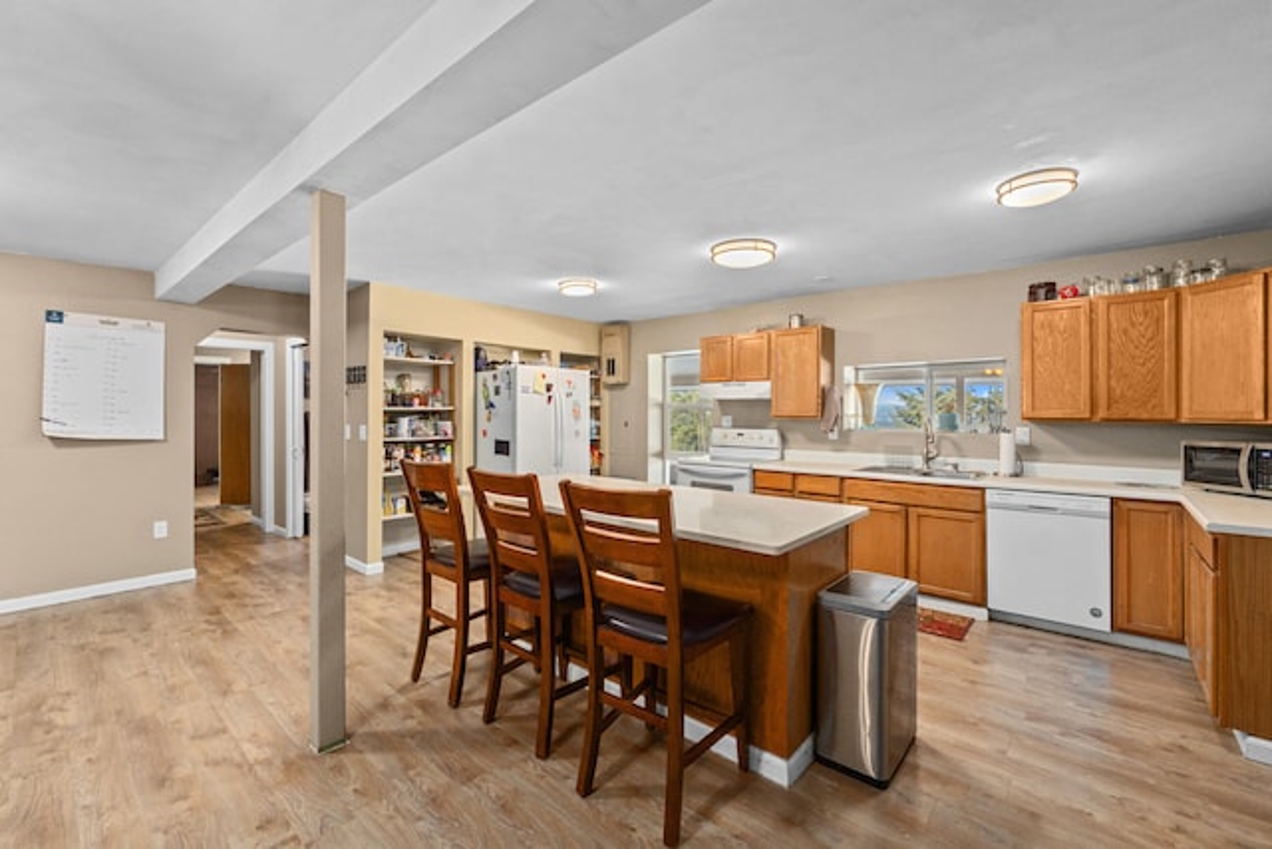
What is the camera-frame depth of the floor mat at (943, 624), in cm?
361.9
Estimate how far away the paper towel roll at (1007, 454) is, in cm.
402.7
